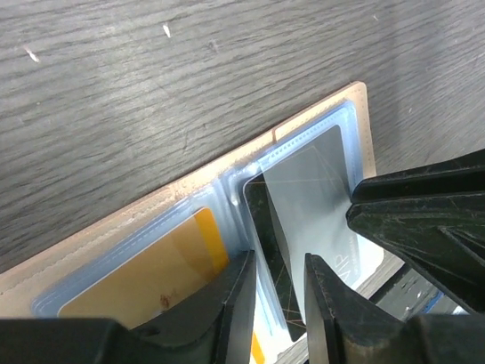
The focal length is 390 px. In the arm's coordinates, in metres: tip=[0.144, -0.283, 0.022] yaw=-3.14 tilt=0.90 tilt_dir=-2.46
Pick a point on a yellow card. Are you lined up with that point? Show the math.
Yellow card: at (148, 267)
Going straight down, the gripper lands at: (265, 256)
Gap right in the picture ≈ -0.047 m
Gap up in the picture ≈ 0.011 m (measured in the arm's xy plane; from this camera angle, the point appears below the landing spot)
Picture right, in the arm's axes = (cos(yaw), sin(yaw)) = (cos(-3.14), sin(-3.14)) = (-1.000, -0.002)
Picture up, in the arm's axes = (-sin(yaw), cos(yaw)) = (0.002, -1.000)
Move = gap right * picture right + gap up * picture up = -0.047 * (-1.000, -0.002) + 0.011 * (0.002, -1.000) = (0.047, -0.011) m
Goal = tip + move = (0.144, -0.283) + (0.047, -0.011) = (0.191, -0.294) m
Length of the move = sqrt(0.047^2 + (-0.011)^2) = 0.048 m
Lined up (within 0.02 m)? 0.048 >= 0.02, so no
